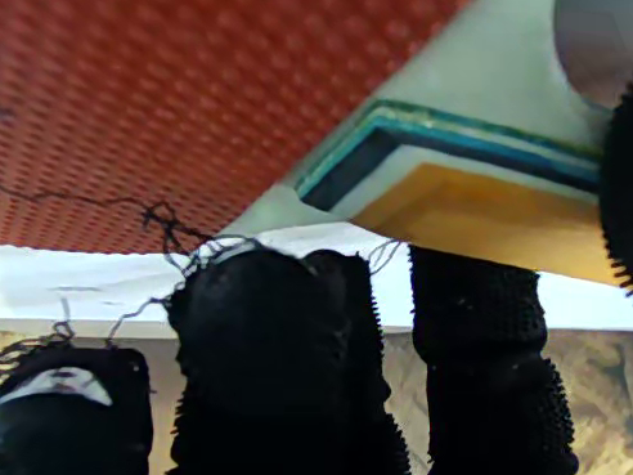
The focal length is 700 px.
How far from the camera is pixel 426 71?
0.258 feet

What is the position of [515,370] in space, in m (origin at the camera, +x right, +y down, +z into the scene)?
(0.034, 0.023, 0.117)

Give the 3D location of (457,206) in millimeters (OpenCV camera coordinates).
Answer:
(20, -4, 99)

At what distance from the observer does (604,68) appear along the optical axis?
0.092m

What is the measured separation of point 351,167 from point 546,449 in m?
0.058

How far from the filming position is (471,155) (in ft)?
0.291

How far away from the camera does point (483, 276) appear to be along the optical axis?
4.59 inches

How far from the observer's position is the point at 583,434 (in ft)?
1.184

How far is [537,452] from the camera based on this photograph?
111mm

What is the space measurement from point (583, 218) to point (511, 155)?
1.7 cm

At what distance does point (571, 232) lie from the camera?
0.331ft

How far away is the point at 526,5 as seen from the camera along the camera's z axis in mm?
70

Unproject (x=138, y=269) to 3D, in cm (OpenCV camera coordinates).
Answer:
(-5.2, 1.0, 21.3)

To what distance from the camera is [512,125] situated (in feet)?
0.281
